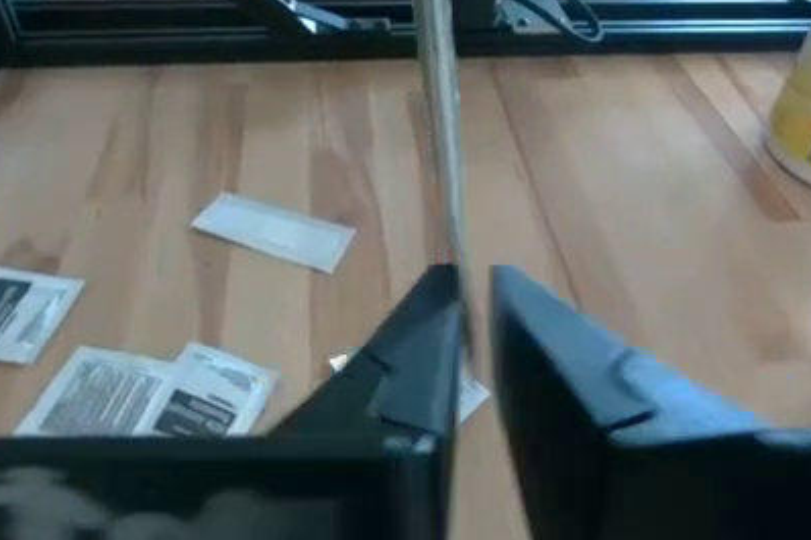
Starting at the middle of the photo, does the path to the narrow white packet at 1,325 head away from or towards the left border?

towards

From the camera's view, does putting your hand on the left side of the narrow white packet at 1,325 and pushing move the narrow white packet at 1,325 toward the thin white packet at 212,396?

yes

